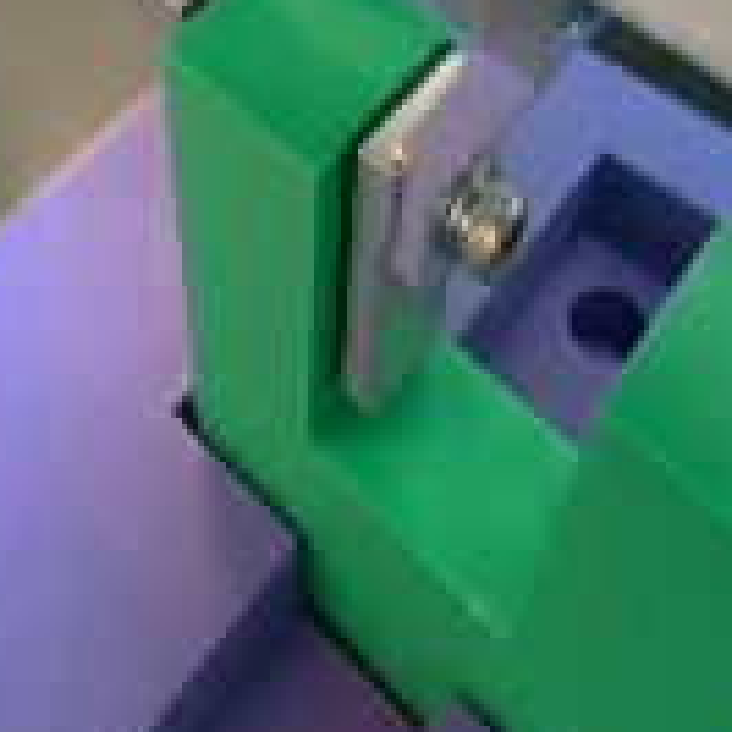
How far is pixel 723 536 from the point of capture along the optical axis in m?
0.095

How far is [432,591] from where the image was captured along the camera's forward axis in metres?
0.141

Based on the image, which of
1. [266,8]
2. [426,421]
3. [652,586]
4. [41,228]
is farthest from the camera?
[41,228]

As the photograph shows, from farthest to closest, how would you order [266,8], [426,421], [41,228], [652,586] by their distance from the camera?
[41,228] → [426,421] → [266,8] → [652,586]

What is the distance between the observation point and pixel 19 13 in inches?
12.97

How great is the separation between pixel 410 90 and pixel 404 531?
0.052m

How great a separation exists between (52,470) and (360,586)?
6.3 cm

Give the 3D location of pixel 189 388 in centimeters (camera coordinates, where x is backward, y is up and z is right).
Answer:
(-17.5, -0.3, -3.6)

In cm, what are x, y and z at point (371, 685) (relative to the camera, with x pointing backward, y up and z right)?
(-16.8, -4.7, 0.1)

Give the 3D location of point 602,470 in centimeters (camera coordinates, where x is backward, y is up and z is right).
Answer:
(-10.2, -0.9, 2.7)

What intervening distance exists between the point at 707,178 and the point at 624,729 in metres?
0.121

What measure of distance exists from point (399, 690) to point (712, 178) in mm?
116

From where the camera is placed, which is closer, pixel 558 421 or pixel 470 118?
pixel 470 118

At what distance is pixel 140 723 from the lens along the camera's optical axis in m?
0.138

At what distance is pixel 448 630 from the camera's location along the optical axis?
0.143m

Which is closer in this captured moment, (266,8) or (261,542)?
(266,8)

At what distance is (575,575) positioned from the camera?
0.380ft

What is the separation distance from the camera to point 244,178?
12.4 cm

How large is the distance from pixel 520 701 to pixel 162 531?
0.222 feet

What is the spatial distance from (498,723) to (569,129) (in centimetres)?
11.6

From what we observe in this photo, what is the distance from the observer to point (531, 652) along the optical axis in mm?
131

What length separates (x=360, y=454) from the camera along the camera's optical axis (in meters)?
0.148

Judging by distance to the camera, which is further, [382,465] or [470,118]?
[382,465]
